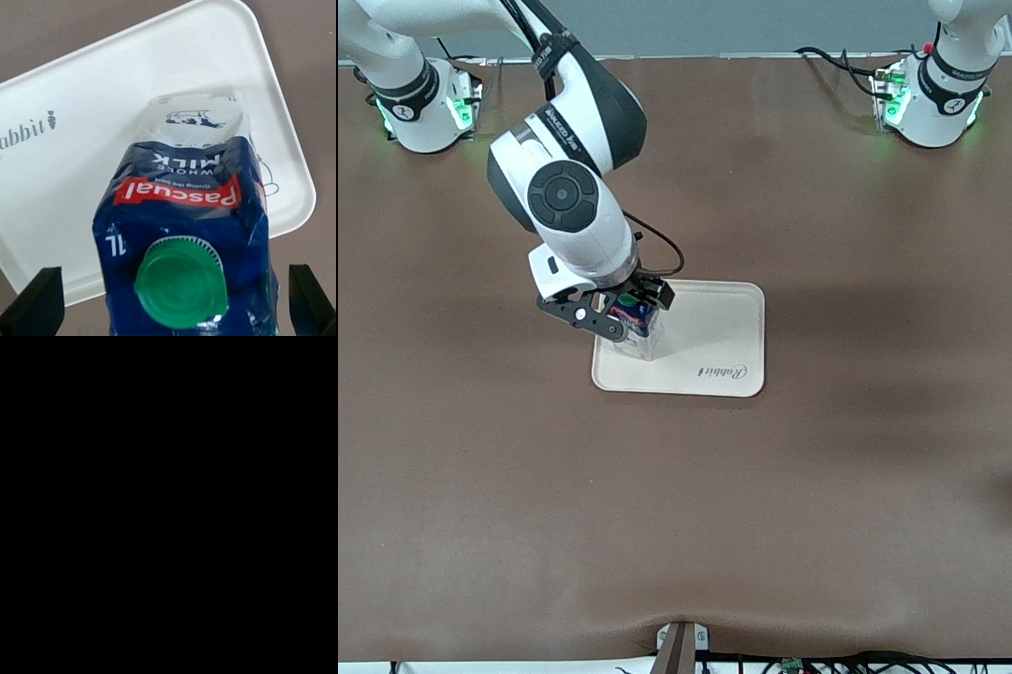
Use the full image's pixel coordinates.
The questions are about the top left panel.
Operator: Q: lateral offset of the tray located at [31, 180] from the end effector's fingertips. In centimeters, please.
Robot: 14.2 centimeters left
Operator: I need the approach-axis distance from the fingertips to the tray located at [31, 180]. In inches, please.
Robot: ~7.2 inches
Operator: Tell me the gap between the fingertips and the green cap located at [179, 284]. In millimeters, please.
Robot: ~28 millimeters
